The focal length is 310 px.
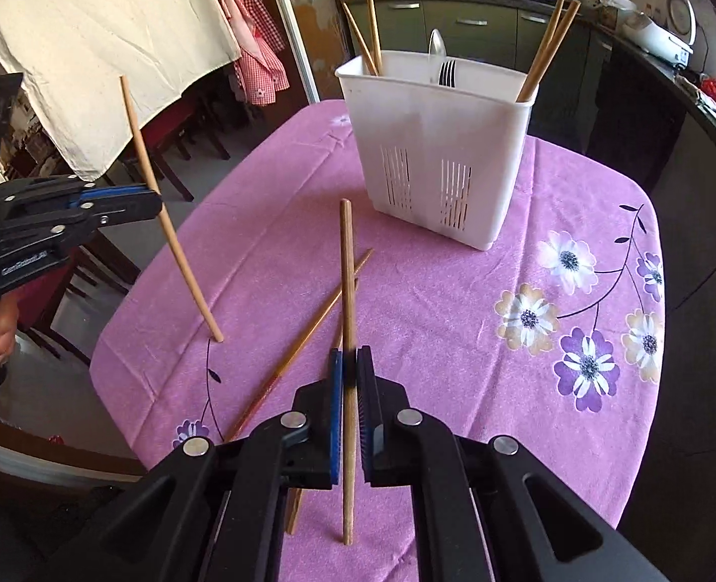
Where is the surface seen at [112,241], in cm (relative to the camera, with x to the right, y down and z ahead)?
(-164.9, -32.9, 159.1)

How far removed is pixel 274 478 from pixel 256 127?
7.437 feet

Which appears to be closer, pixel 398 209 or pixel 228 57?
pixel 398 209

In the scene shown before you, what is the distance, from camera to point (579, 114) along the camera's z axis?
1170mm

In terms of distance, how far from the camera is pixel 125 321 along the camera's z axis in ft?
1.016

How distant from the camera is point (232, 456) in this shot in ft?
0.231

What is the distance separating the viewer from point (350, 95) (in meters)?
0.201

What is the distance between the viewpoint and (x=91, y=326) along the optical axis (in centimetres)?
128.2

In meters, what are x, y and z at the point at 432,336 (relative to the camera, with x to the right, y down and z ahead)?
(0.061, 0.037, 0.247)

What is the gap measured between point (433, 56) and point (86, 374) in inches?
74.85

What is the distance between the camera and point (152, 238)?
58.88 inches

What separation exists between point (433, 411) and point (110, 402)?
347 mm

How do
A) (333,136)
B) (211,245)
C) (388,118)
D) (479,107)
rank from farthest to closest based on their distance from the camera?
(333,136) → (211,245) → (388,118) → (479,107)

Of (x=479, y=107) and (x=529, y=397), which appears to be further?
(x=529, y=397)

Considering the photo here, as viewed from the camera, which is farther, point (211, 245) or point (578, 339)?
point (211, 245)

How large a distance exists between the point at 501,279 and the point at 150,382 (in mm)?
363

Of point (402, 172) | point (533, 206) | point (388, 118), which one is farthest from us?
point (533, 206)

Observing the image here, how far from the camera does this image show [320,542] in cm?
17.6

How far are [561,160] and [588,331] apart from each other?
0.808 ft

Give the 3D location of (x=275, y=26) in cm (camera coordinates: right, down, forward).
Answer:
(-29.5, -98.5, 80.9)

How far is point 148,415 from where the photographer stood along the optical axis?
0.803ft

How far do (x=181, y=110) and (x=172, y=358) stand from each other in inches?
67.73

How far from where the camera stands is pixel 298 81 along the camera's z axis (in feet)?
3.342
